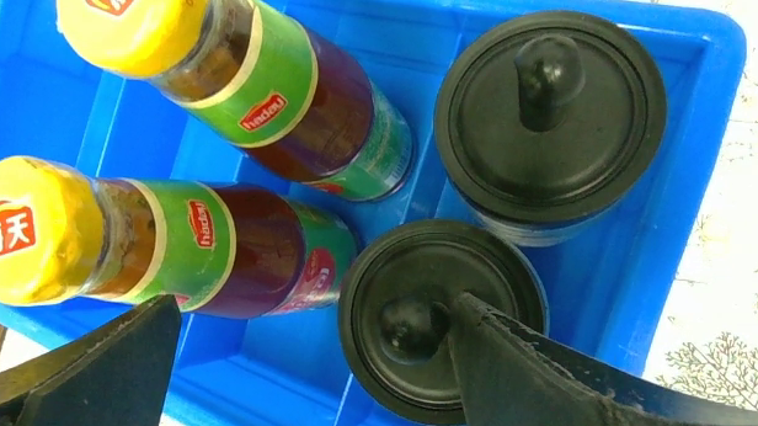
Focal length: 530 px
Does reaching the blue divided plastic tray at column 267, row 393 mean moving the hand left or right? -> left
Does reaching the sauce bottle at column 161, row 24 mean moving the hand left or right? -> left
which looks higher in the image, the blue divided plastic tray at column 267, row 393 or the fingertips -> the fingertips
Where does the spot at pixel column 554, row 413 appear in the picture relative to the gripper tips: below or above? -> below
